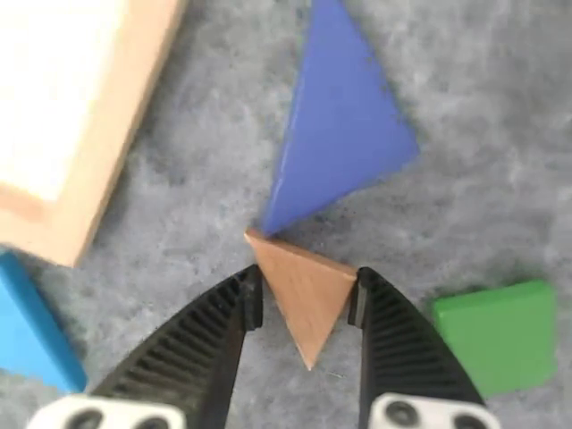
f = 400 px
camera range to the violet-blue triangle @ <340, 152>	12 centimetres
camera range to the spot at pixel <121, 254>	13 centimetres
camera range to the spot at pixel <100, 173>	11 centimetres
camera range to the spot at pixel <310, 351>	13 centimetres
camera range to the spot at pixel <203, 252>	13 centimetres
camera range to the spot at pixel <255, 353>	14 centimetres
